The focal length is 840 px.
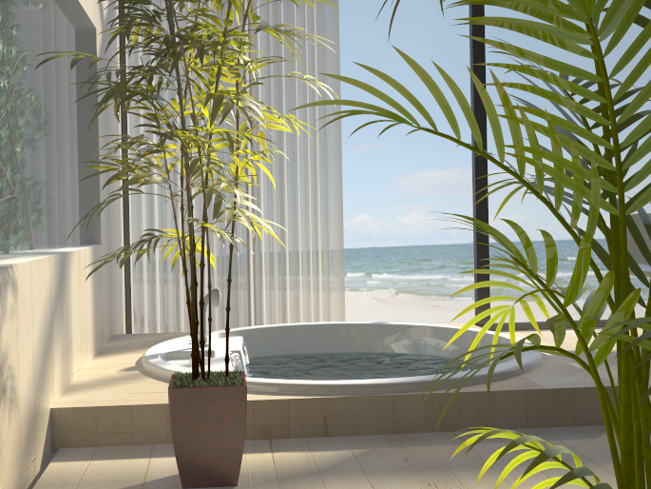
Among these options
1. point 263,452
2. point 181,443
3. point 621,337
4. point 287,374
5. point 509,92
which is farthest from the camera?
point 509,92

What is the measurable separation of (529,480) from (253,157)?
111cm

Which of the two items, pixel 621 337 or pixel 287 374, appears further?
pixel 287 374

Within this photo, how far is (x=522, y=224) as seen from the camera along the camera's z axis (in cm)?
1525

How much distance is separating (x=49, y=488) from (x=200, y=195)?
2.61m

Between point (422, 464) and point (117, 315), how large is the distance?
237 centimetres

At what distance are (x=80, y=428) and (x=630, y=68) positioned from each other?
14.2 meters

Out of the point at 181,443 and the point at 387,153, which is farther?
the point at 387,153

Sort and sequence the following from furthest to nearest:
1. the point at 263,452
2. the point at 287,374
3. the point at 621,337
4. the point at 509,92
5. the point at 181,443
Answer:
the point at 509,92 > the point at 287,374 > the point at 263,452 > the point at 181,443 > the point at 621,337

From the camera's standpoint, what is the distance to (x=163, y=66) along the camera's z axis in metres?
2.24

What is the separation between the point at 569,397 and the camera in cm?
277

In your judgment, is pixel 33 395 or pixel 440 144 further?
pixel 440 144

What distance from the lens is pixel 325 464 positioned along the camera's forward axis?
237 centimetres

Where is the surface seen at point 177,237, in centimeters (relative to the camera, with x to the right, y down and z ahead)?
(-42, -2, 238)

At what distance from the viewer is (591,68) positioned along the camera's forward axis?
15.0 meters

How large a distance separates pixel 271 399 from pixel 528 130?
67.1 inches

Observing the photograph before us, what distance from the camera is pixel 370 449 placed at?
2.52m

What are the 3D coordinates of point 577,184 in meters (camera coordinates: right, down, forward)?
(0.34, -0.08, 1.15)

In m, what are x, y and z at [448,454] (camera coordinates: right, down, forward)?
(0.35, 0.60, 2.46)

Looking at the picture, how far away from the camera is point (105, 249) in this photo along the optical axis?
387cm

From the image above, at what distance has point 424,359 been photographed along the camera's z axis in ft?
13.0

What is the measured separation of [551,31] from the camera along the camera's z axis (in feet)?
3.72

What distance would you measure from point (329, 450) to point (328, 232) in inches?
90.7
